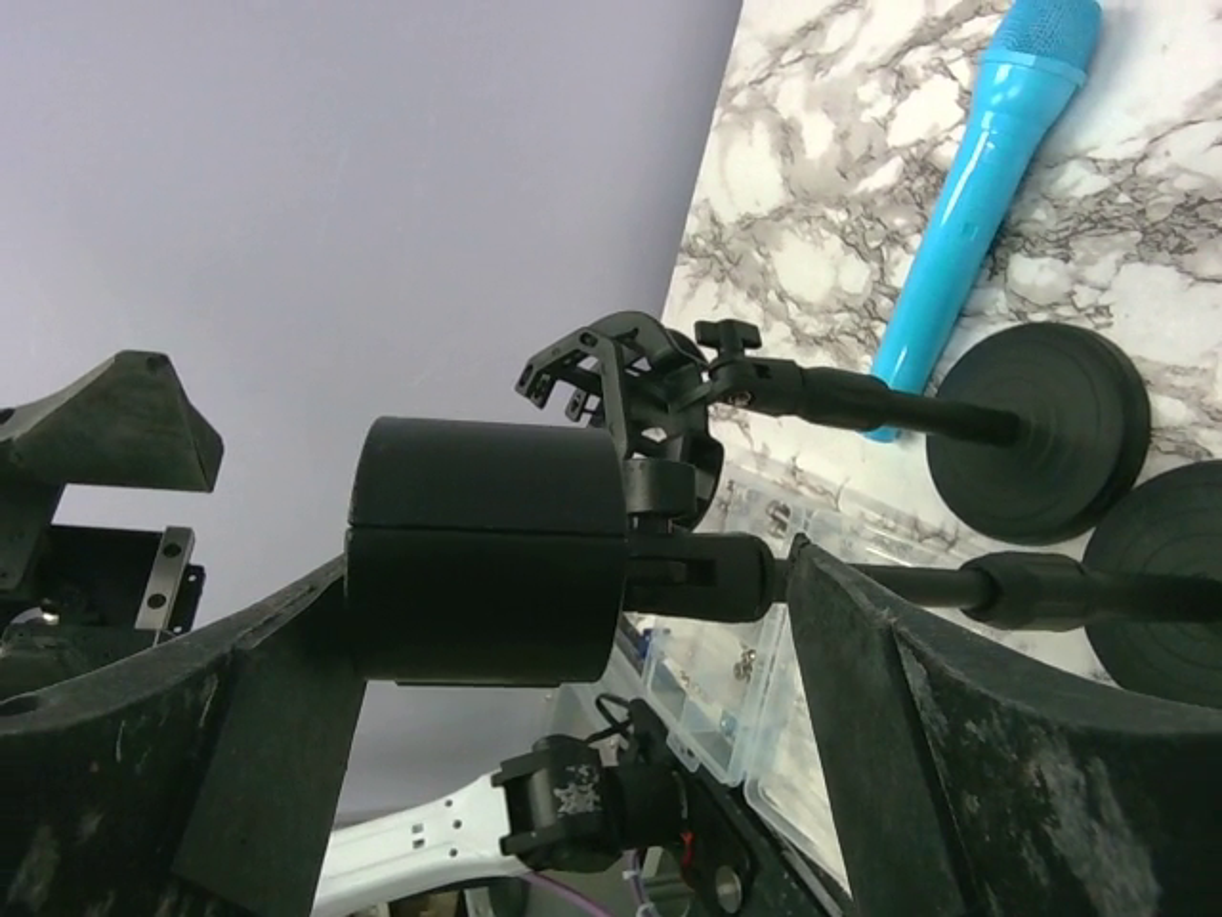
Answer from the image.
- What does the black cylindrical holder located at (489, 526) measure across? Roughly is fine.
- 4 centimetres.
